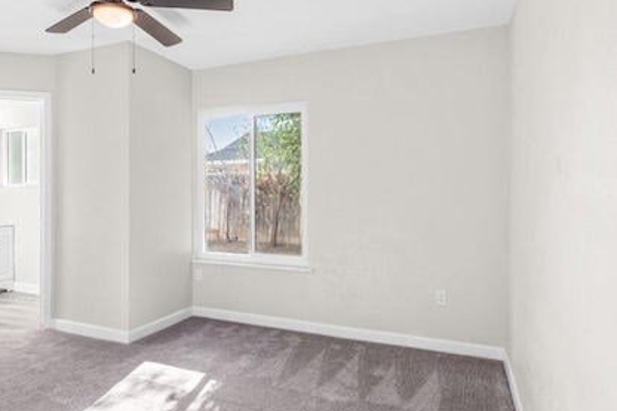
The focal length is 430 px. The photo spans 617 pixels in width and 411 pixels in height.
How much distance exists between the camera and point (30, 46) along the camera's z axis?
3.62 m

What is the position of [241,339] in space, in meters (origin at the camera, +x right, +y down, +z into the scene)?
(-0.63, 1.21, 3.89)

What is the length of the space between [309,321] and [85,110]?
2.89 metres

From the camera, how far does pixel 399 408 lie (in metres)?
2.77

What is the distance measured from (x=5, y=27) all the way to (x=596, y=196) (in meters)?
3.94

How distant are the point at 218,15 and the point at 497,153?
2.40m

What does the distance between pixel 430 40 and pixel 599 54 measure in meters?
2.68

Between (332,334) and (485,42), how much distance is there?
2.77 meters

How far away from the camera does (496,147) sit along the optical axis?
3625mm

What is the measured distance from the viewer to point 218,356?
3.46 metres

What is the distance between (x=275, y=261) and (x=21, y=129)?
153 inches

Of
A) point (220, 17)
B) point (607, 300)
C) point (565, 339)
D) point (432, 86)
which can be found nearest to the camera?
point (607, 300)

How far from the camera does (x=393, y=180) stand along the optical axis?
3895mm

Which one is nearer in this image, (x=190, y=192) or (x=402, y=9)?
(x=402, y=9)

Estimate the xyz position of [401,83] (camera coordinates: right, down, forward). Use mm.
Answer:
(769, -1045, 3859)

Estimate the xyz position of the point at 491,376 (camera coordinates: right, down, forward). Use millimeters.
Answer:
(1281, 1218, 3319)

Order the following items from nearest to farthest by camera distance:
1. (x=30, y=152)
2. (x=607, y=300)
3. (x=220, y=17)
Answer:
(x=607, y=300)
(x=220, y=17)
(x=30, y=152)

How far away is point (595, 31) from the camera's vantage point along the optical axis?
1.32m

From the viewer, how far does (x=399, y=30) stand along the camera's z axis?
12.0 feet

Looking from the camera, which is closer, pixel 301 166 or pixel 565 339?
pixel 565 339

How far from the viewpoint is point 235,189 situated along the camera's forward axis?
456cm

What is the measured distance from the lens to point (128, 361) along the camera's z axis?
3.26 metres
